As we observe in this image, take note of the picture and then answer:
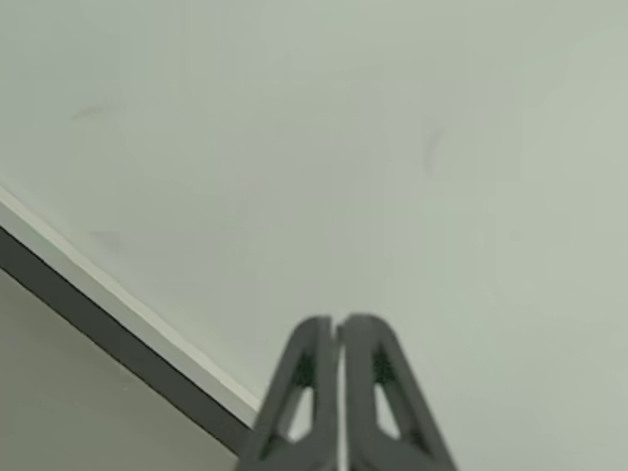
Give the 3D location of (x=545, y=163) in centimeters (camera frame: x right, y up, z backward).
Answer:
(17.4, 5.4, -57.9)

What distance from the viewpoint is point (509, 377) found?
0.680 metres

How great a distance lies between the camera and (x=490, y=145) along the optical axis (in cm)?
58.0

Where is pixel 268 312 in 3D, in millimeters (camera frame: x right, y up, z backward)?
(-41, -70, -685)

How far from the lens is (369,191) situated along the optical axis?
61.2 centimetres

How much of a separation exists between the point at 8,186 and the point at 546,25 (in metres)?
0.453

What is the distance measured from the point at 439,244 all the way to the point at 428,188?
0.172 ft

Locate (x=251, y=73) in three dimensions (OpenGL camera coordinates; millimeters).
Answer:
(-47, 121, -581)

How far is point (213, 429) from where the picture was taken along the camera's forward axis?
0.758m

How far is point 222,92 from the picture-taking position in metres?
0.591

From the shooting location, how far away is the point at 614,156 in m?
0.569

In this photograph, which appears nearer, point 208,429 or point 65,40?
point 65,40

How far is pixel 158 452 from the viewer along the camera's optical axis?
27.77 inches

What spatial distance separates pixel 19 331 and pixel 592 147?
502 mm

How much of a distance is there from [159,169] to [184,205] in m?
0.037

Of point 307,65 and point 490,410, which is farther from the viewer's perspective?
point 490,410

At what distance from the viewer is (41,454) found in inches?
24.28

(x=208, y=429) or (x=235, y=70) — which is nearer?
(x=235, y=70)

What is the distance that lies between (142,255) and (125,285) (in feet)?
0.127

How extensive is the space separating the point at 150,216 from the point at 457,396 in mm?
321

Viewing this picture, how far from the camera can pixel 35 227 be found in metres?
0.670
